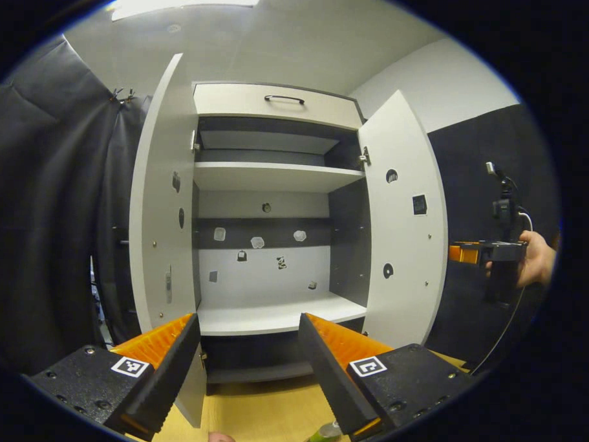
> Find the distance between point x=370, y=148 and point x=370, y=193. Use centimeters.
14.1
> I want to know how far point x=298, y=259 is from point x=267, y=107. Use centimeters.
56.7
> Does point x=298, y=259 appear closer to the camera than point x=411, y=294 in this picture? Reply YES or NO.
NO
> What's the distance from my viewpoint to point x=370, y=193 (centimeters)?
52.9
> Seen from the camera, which is farther off, point x=348, y=213 or point x=370, y=148?
point x=348, y=213
> Guess how far point x=406, y=144 is from the lens. Use centimeters.
38.4
> how far is it point x=348, y=213 to point x=406, y=144
Use centimeters.
33.1
